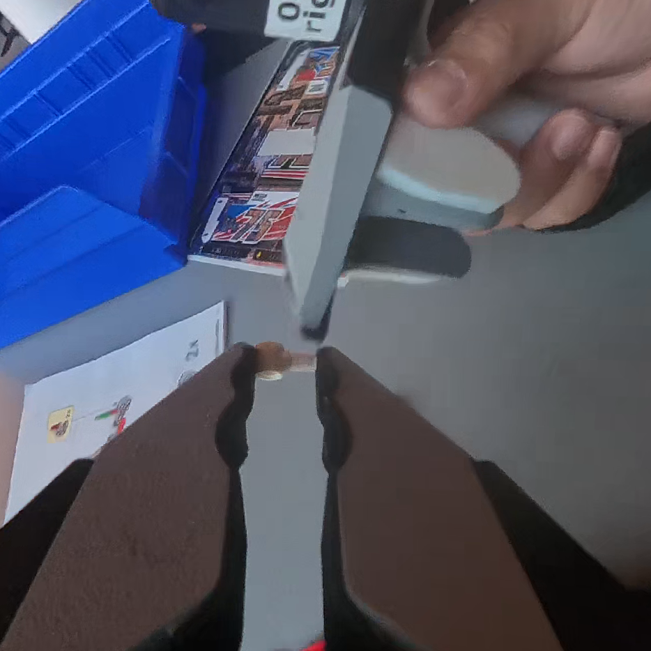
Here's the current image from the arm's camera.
Find how much deeper pixel (297, 63) is than pixel (528, 203) in this image. Answer in m. Leave out the unit.
0.241
What's the depth of pixel (37, 231) in this frame, in m? Leave out the unit.
0.355
For this photo, is pixel (362, 462) or pixel (387, 229) closer to the camera?
pixel (362, 462)
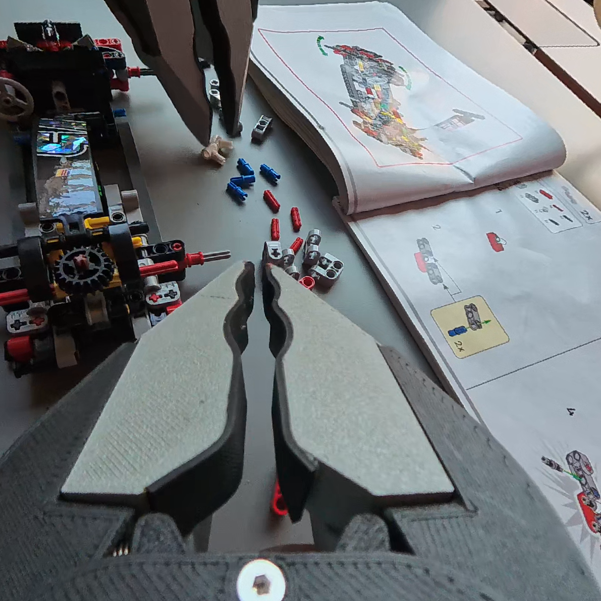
What's the depth of pixel (119, 513) in this frame, in m? Leave out the unit.
0.058
For this photo, is pixel (410, 201) or pixel (39, 381) closer to the camera?
pixel (39, 381)
